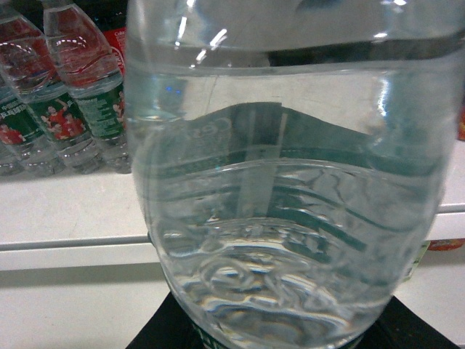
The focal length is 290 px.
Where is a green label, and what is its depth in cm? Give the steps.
Location: (102, 109)
Endpoints: (100, 95), (114, 136)
Apparent size = √((114 − 100)² + (136 − 95)²) = 43 px
True size ≈ 5.2 cm
Distance from the camera = focal length × true size / apparent size = 290 × 5.2 / 43 = 35.1 cm
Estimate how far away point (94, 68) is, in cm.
31.0
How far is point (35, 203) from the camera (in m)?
0.382
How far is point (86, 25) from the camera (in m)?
0.300
